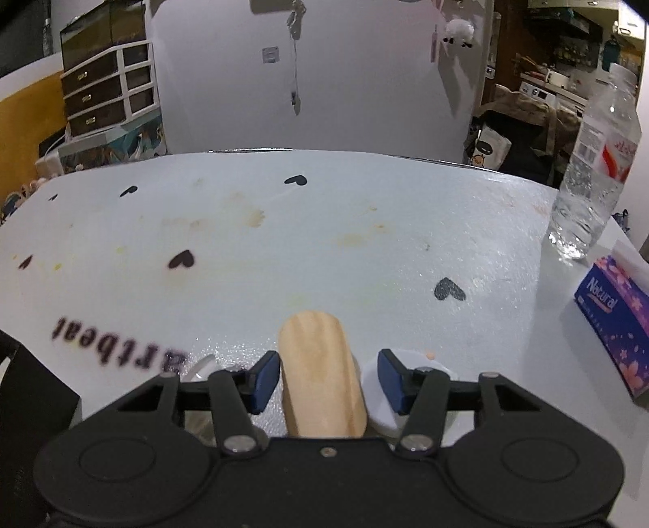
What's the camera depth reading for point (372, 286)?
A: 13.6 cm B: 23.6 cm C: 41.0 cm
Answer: B: 23.6 cm
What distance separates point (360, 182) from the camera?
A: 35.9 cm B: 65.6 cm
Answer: A: 35.9 cm
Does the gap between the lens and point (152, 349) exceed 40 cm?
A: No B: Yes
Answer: A: No
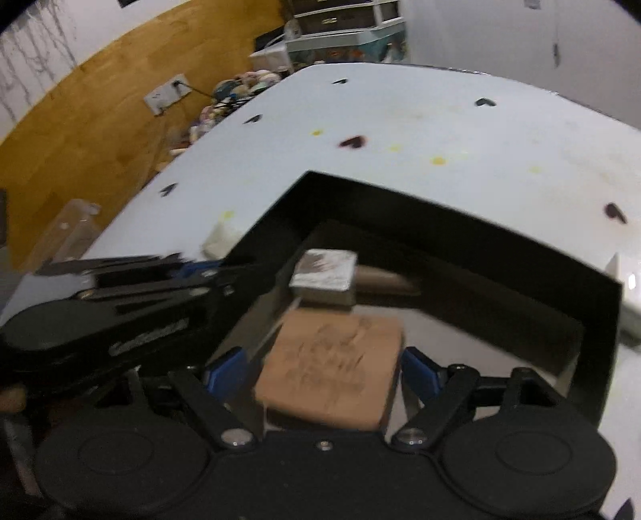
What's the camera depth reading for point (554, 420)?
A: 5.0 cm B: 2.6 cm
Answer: A: 5.0 cm
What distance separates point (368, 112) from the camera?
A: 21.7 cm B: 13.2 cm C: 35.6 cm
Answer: C: 35.6 cm
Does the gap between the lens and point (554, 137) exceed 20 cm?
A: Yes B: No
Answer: A: Yes
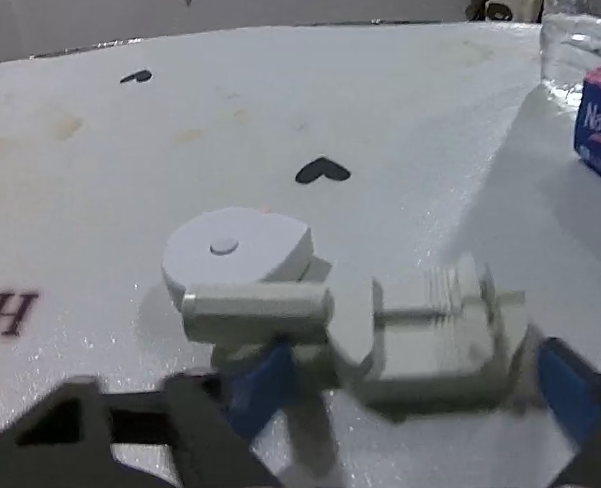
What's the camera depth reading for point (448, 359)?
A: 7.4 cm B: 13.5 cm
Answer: B: 13.5 cm
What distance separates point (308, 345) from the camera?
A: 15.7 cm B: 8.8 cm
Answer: A: 15.7 cm
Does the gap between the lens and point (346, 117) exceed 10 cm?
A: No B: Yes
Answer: B: Yes
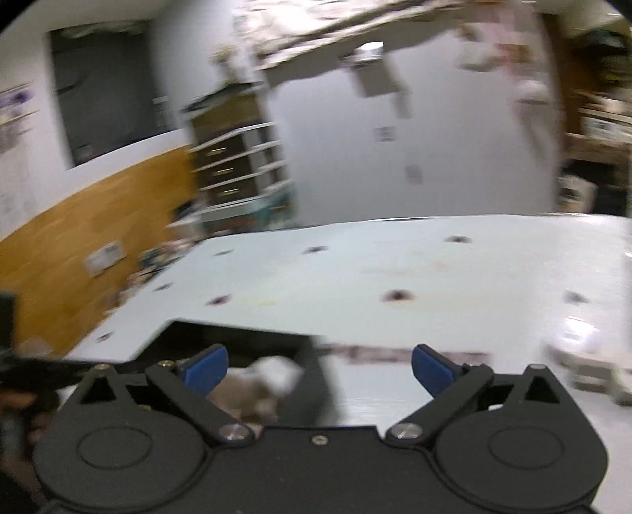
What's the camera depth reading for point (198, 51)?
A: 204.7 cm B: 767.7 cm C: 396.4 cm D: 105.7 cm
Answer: D: 105.7 cm
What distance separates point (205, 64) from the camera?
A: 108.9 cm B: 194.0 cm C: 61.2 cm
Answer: A: 108.9 cm
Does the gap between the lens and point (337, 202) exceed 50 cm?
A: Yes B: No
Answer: A: Yes
